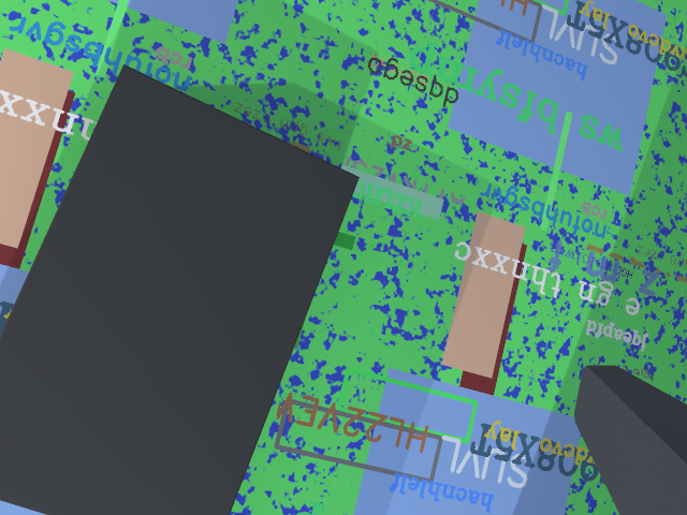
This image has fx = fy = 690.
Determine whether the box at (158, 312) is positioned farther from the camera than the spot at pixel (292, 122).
no
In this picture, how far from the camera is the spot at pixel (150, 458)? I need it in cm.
I'd say 27.6 centimetres.
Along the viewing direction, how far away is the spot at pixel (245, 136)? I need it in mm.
Roughly 296 millimetres.
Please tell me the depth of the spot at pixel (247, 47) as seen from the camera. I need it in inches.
Depth: 13.2 inches.
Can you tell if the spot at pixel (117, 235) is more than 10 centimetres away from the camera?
yes
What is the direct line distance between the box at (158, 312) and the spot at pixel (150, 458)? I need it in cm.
It comes to 5.9 centimetres.
